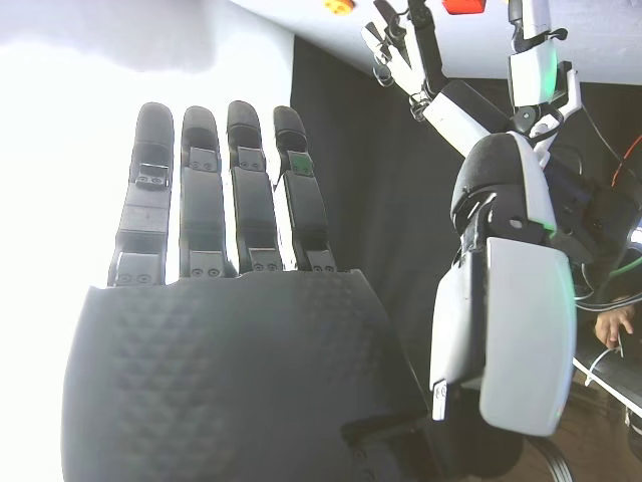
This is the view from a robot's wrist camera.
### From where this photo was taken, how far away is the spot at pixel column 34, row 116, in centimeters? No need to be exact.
Looks like 34 centimeters.

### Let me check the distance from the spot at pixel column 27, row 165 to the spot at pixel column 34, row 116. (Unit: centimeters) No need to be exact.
Roughly 6 centimeters.

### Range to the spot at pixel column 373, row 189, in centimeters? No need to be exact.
90 centimeters from the camera.

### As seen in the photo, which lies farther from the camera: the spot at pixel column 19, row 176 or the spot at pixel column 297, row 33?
Farther: the spot at pixel column 297, row 33

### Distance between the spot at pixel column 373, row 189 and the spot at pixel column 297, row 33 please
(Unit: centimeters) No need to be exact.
They're about 45 centimeters apart.

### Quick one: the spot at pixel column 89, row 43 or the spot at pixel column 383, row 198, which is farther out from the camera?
I think the spot at pixel column 383, row 198.

